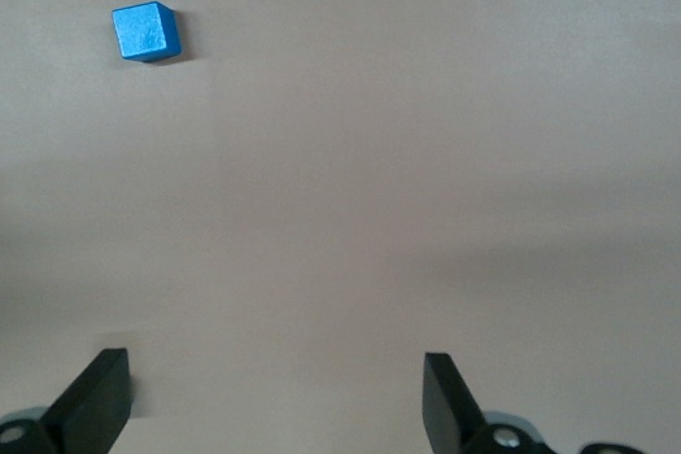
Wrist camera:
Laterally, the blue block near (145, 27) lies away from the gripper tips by 15 centimeters to the left.
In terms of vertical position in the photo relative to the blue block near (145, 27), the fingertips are further down.
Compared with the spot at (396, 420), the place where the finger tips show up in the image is higher.
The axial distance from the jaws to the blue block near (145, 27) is 36 centimeters.
